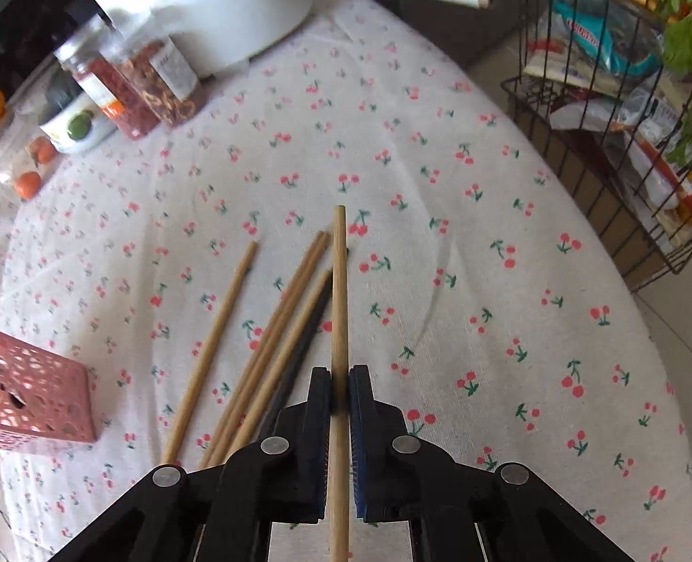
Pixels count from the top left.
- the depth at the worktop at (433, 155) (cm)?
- 21.7 cm.
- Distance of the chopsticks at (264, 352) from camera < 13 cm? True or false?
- False.
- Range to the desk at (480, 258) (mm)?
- 182 mm.
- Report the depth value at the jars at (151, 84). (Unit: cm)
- 24.7 cm.
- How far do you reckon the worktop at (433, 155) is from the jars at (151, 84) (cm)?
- 25.9 cm.
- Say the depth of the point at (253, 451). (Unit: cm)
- 7.5 cm.
